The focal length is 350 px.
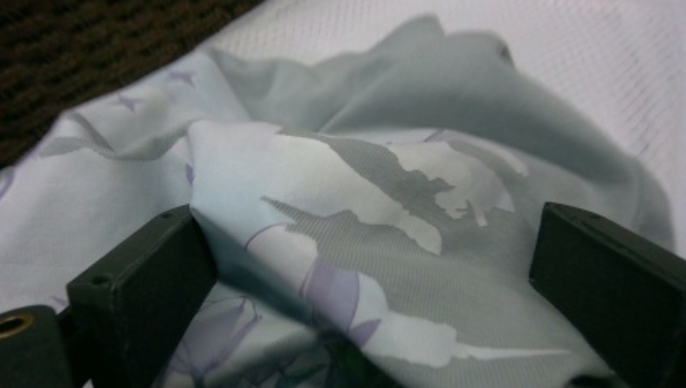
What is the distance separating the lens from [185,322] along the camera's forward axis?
0.081 meters

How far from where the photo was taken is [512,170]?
4.44 inches

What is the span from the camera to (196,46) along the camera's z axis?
25.1cm

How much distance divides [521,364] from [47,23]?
9.88 inches

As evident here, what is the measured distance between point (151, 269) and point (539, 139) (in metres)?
0.131

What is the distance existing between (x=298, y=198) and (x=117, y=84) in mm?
197

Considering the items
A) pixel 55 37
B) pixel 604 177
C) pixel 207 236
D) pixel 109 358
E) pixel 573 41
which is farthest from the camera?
pixel 573 41

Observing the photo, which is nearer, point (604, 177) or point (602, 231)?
point (602, 231)

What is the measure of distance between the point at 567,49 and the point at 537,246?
0.192m

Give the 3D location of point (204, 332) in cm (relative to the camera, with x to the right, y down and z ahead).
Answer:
(-3.5, 3.5, 8.9)

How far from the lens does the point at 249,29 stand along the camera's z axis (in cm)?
26.2

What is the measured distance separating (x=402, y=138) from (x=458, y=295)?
8.1cm

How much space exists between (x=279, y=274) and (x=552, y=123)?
11.0 cm

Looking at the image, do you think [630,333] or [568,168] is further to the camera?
[568,168]

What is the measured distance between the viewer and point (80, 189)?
0.332 feet

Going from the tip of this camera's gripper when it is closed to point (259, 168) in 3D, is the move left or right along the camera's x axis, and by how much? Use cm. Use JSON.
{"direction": "left", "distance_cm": 3.0}

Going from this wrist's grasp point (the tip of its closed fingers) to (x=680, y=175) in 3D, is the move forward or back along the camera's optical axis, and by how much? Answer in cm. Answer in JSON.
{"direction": "forward", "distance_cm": 5.0}

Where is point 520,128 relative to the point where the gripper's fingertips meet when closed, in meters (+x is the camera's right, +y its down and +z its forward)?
(0.057, -0.031, 0.017)

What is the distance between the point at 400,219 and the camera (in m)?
0.090

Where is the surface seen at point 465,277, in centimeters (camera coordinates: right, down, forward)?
(2.9, 2.0, 8.4)

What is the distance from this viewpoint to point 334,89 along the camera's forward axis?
0.608 ft

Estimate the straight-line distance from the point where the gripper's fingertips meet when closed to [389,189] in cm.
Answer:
2.3

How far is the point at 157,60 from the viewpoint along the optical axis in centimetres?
23.3

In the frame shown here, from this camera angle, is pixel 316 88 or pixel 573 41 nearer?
pixel 316 88

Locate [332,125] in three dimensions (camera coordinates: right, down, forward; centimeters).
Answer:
(-0.5, -3.2, 16.5)

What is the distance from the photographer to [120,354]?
0.199ft

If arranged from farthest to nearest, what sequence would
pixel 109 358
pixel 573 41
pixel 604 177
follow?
pixel 573 41, pixel 604 177, pixel 109 358
